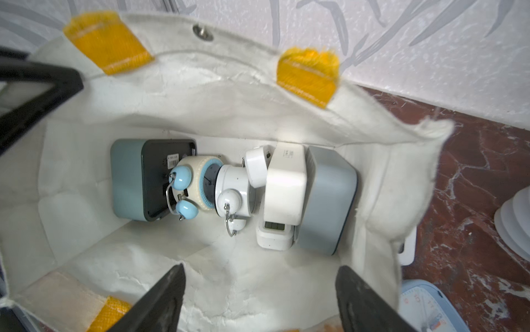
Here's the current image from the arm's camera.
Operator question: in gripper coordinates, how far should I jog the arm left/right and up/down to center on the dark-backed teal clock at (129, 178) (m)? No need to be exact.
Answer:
Shift 0.15 meters left and 0.02 meters down.
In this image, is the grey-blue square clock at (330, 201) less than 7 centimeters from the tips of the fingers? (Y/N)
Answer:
N.
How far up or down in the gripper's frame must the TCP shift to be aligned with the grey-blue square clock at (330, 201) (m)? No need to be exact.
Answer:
Shift 0.03 meters down.
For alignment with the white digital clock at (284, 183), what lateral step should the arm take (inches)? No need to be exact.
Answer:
Right by 1 inch.
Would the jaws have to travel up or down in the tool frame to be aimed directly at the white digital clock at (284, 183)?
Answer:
Shift down.
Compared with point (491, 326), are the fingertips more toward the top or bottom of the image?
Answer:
The fingertips are closer to the top edge than point (491, 326).
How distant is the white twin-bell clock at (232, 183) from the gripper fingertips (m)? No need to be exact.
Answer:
0.19 meters.
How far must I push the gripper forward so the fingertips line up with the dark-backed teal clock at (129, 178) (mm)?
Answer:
128 millimeters.
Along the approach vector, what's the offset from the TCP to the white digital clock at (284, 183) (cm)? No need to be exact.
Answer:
12 centimeters.
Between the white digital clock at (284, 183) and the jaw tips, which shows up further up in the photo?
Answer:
In the photo, the white digital clock at (284, 183) appears further up.
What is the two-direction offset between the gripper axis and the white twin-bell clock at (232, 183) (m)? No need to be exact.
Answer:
Shift 0.04 meters left and 0.06 meters down.
